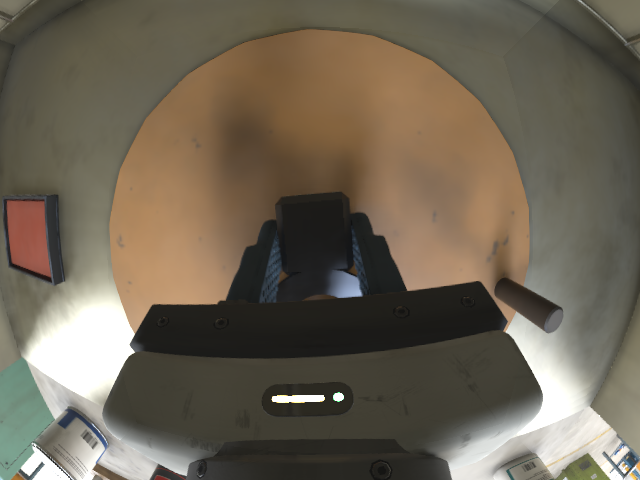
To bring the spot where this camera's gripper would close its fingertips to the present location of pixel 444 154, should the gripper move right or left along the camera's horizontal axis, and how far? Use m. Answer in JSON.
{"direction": "right", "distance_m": 0.094}

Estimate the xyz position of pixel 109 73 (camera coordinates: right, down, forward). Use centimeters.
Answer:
(-20.8, -16.4, 17.4)

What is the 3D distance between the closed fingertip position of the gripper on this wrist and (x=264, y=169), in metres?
0.06

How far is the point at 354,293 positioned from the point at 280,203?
0.06 metres

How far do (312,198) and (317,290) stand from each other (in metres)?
0.05

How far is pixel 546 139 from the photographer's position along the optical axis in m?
0.18

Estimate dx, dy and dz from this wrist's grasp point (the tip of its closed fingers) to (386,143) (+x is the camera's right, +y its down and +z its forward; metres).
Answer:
(0.049, -0.061, 0.013)

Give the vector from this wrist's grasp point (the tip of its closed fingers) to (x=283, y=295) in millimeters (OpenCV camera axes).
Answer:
(-18, 37, -15)

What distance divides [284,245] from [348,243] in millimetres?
34

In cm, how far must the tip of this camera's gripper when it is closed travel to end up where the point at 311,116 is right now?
8.0

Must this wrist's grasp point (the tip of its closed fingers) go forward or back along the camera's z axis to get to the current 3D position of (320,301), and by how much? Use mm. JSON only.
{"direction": "back", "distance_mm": 87}

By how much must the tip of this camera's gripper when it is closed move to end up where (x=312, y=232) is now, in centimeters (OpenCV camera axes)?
(-0.1, 0.2, -2.2)

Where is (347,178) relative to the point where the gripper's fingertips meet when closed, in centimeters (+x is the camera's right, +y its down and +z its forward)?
(2.1, -3.6, 1.8)

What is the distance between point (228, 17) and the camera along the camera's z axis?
0.551ft

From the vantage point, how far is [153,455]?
1.79 inches

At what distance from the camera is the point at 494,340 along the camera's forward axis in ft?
0.18

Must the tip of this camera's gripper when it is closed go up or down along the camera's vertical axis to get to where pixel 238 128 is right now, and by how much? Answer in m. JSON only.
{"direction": "up", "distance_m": 0.073}

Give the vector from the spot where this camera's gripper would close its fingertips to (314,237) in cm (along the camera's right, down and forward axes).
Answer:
(0.0, 0.4, -2.1)

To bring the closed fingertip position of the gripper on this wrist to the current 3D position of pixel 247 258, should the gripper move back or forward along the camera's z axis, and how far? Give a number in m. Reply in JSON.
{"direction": "back", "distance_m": 0.041}

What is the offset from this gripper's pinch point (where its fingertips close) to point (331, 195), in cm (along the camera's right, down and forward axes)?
(0.9, -1.8, -2.3)
